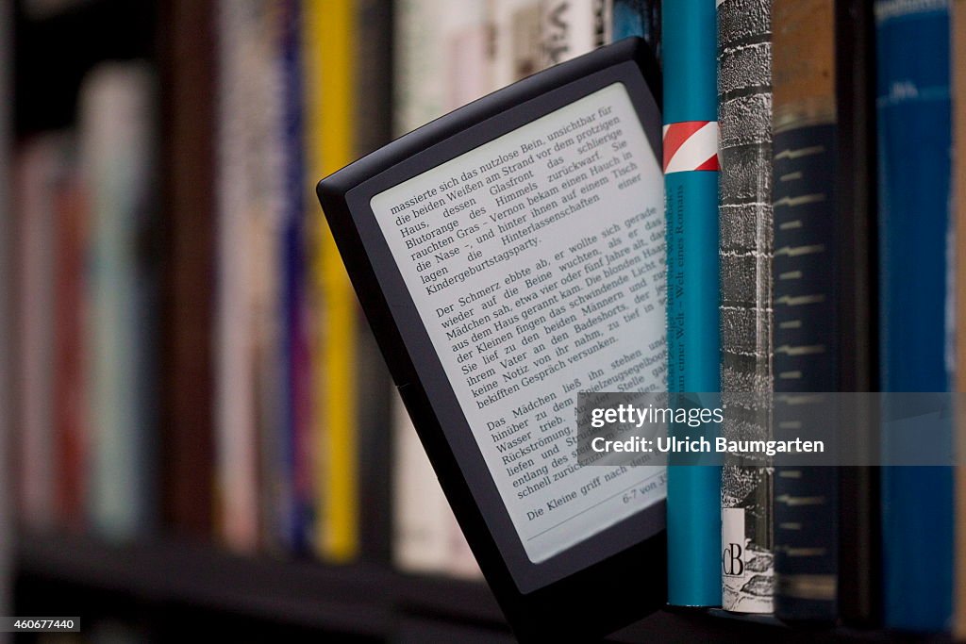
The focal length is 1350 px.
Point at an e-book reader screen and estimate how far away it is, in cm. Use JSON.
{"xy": [544, 303], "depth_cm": 38.4}
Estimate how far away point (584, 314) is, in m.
0.388
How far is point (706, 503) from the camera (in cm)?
38.8
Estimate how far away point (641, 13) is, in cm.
42.2
